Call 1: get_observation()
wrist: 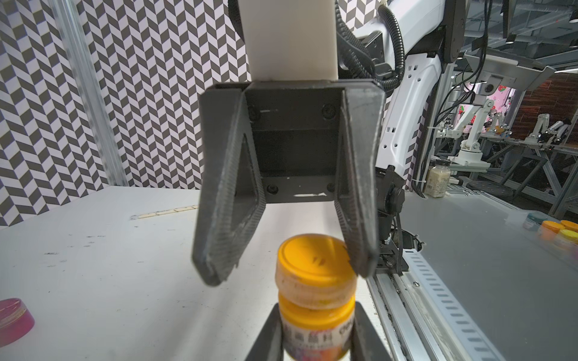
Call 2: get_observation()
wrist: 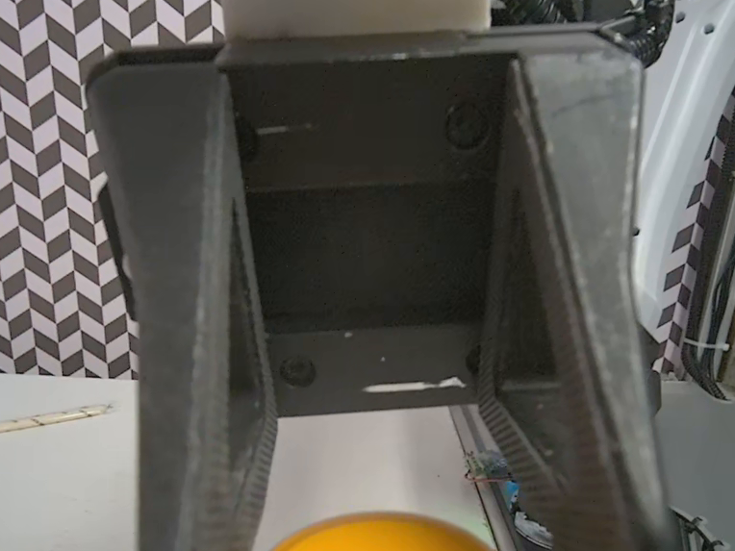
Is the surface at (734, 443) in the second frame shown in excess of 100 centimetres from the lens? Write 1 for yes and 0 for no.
0
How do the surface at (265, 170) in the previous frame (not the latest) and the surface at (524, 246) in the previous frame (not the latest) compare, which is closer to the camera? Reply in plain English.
Between the surface at (265, 170) in the previous frame (not the latest) and the surface at (524, 246) in the previous frame (not the latest), the lens is nearest to the surface at (265, 170) in the previous frame (not the latest).
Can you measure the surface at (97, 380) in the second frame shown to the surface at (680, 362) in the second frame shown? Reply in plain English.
The direct distance between the surface at (97, 380) in the second frame shown and the surface at (680, 362) in the second frame shown works out to 58.7 centimetres.
